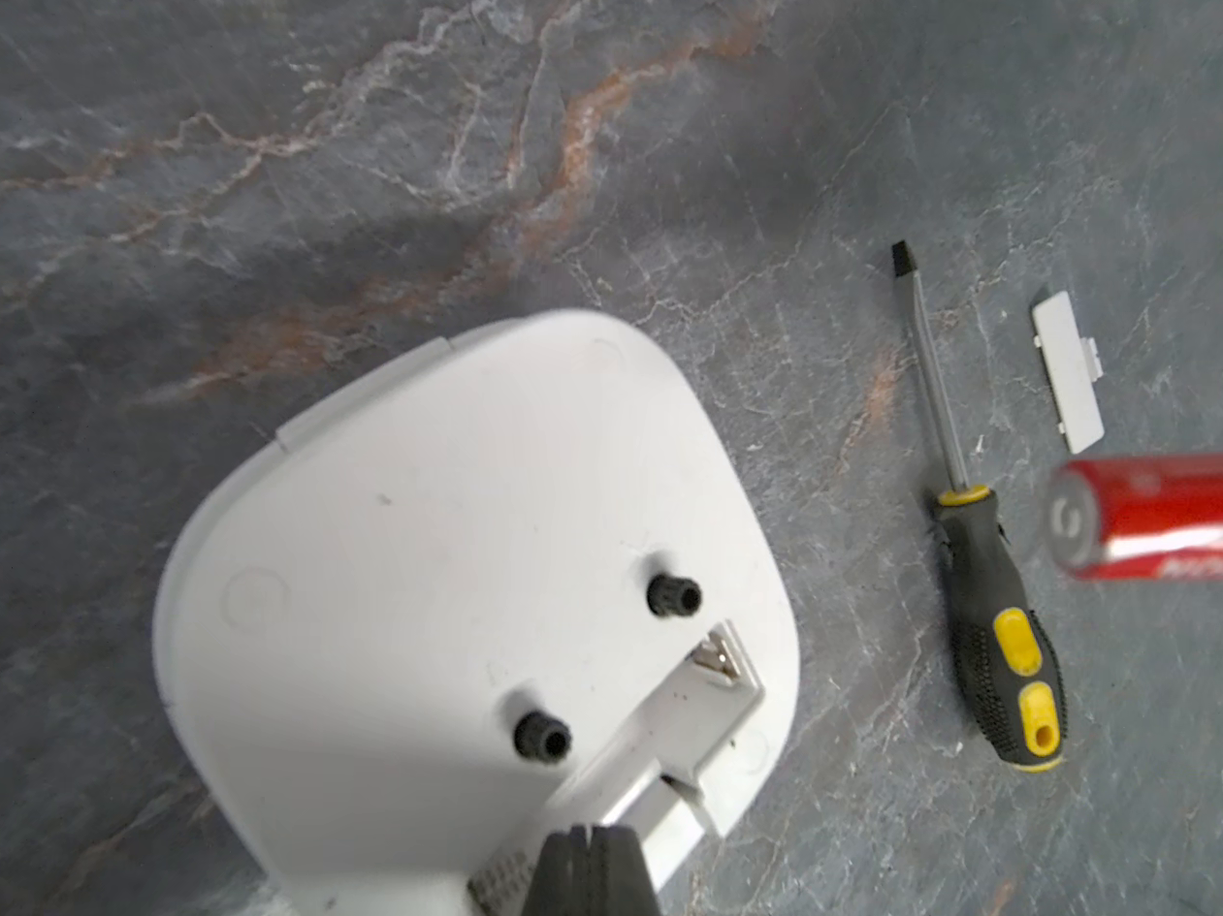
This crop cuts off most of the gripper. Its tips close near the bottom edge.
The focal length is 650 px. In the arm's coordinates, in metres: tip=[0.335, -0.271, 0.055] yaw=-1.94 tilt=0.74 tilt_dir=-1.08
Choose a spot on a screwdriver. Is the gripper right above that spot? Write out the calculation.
Screwdriver: pixel (1008, 673)
Where the gripper would land: (476, 787)
Gap right in the picture ≈ 0.160 m
Gap up in the picture ≈ 0.010 m
Picture right, in the arm's axes = (cos(yaw), sin(yaw)) = (cos(-1.94), sin(-1.94)) = (-0.361, -0.933)
Picture up, in the arm's axes = (-sin(yaw), cos(yaw)) = (0.933, -0.361)
Move = gap right · picture right + gap up · picture up = 0.160 · (-0.361, -0.933) + 0.010 · (0.933, -0.361) = (-0.048, -0.153) m
Target = tip + move = (0.335, -0.271) + (-0.048, -0.153) = (0.287, -0.424) m
Length of the move = √((-0.048)² + (-0.153)²) = 0.160 m
Lined up (within 0.02 m)? 0.160 ≥ 0.02, so no
